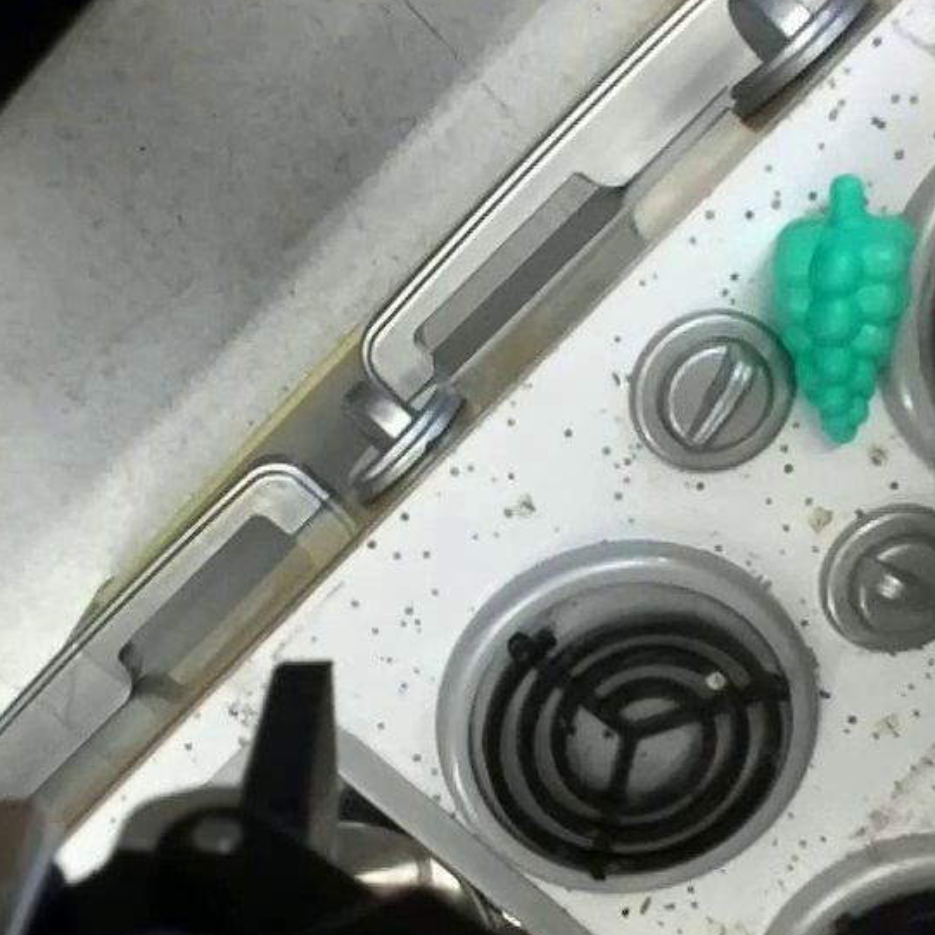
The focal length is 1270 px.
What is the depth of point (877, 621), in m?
0.437
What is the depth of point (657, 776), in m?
0.448
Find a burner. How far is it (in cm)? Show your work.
Location: (638, 711)
Endpoints: (488, 763), (789, 733)
Span in pixels = sqrt((789 - 488)**2 + (763 - 733)**2) = 302 px
Physical span ~ 10.5 cm
Depth = focal length * physical span / span in pixels = 1270 * 10.5 / 302 = 44.2 cm
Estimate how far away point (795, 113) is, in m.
0.389
